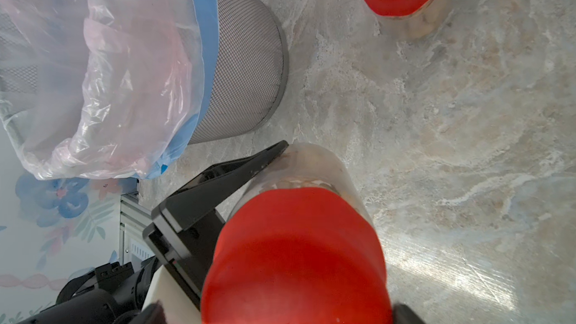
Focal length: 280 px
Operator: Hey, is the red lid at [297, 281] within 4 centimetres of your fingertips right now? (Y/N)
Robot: Y
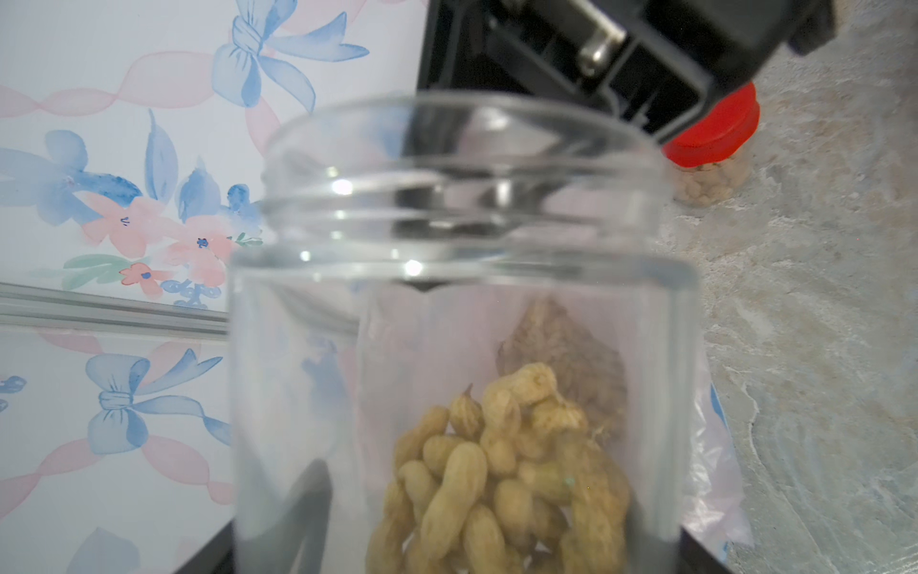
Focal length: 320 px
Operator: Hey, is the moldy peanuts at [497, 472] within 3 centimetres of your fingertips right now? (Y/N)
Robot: Y
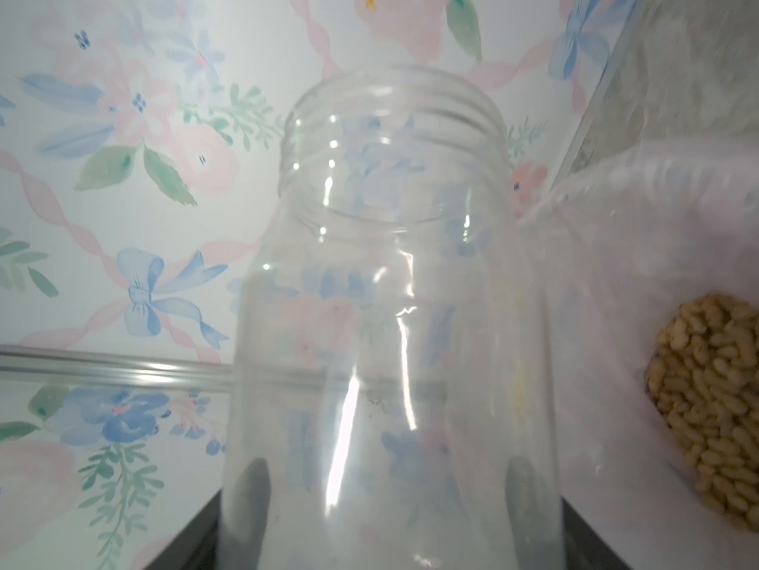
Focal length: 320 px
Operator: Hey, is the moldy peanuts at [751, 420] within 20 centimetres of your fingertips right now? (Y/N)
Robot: N
